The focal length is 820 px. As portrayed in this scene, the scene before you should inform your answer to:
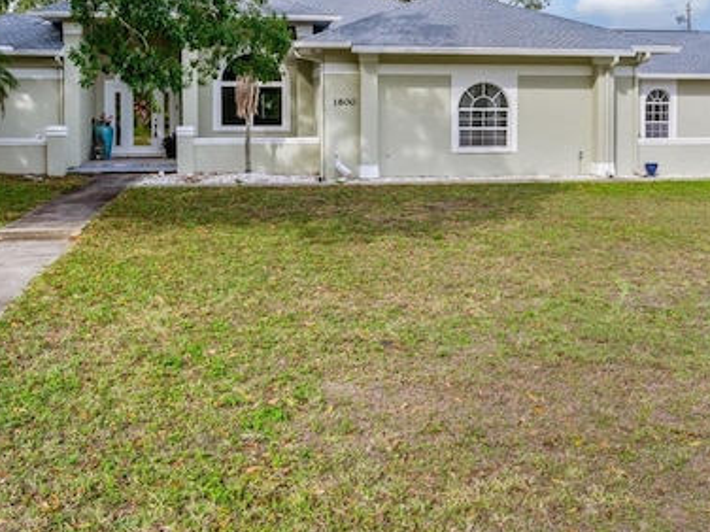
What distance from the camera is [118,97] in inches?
935

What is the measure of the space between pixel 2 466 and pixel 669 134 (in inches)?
939

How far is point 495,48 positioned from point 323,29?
16.6ft

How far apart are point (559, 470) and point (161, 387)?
2.26 m

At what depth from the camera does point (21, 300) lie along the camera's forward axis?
22.1 feet

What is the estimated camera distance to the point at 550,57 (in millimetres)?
18034

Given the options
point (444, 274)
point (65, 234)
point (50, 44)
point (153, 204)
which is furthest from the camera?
point (50, 44)

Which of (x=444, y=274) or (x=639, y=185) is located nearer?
(x=444, y=274)

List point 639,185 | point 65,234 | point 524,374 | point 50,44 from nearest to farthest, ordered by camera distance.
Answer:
point 524,374
point 65,234
point 639,185
point 50,44

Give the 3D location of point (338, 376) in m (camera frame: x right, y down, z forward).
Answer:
(-0.09, 0.65, 4.86)

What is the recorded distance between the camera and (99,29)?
1137 cm

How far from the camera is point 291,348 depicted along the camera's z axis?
5.41 metres

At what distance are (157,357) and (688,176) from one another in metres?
17.4

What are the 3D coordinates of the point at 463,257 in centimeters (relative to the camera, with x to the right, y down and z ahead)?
(115, -9, 859)

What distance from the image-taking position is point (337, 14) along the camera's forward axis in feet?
65.9

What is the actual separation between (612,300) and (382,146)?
12.0m

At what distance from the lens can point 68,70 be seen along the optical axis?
20.3 meters

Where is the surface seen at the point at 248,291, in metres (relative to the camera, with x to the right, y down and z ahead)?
(-0.90, 0.21, 7.02)

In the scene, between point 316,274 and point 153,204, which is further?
point 153,204

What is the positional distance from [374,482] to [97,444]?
1.34 metres

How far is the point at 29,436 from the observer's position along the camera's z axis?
3.99m

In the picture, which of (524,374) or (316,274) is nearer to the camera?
(524,374)

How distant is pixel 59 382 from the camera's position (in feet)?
15.6
